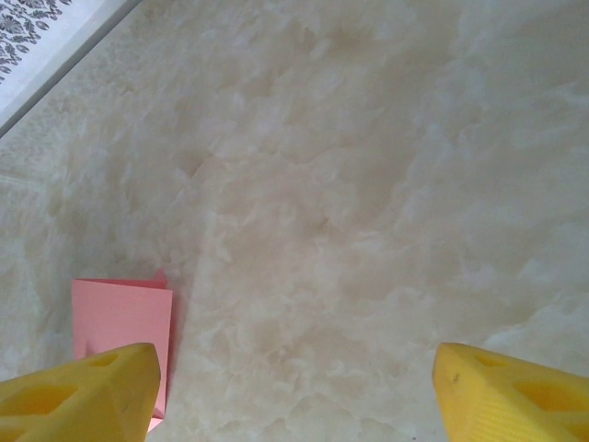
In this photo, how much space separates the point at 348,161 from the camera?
0.765 feet

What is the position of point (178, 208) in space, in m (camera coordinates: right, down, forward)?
(-0.103, -0.015, 0.321)

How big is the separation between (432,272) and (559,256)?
5.7 cm

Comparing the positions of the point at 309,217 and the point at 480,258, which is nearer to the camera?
the point at 480,258

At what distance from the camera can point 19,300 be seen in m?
0.47

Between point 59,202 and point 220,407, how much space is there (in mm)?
357

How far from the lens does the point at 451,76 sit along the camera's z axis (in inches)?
8.10

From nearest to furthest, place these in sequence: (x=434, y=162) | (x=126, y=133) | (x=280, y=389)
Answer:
(x=434, y=162), (x=280, y=389), (x=126, y=133)

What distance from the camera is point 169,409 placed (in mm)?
282

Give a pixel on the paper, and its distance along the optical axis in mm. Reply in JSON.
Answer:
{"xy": [124, 318], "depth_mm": 299}

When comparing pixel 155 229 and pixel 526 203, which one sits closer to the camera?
pixel 526 203

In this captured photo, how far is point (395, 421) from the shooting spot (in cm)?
18.9

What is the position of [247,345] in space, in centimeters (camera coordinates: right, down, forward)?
(-3.3, 8.4, 25.1)

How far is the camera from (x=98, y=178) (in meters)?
0.41

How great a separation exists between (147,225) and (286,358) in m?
0.19

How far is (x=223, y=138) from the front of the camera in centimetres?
30.4

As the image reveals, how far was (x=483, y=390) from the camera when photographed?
0.07 m

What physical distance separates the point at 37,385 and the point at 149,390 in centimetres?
2.6
